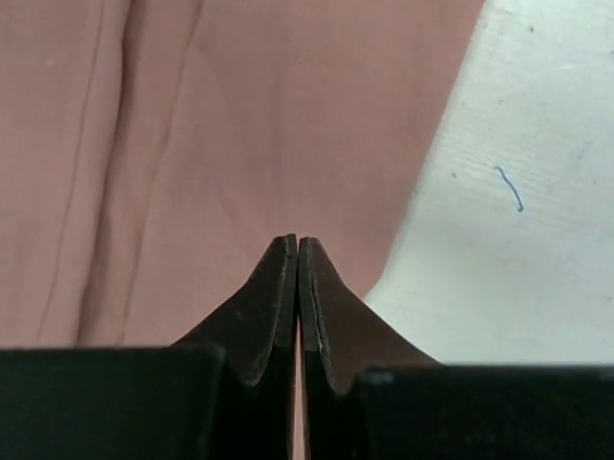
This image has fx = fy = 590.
* **forward gap from the fingertips along the gripper's axis to the t-shirt near 111,38:** 11.2 cm
* **required lateral move for the t-shirt near 111,38:** left
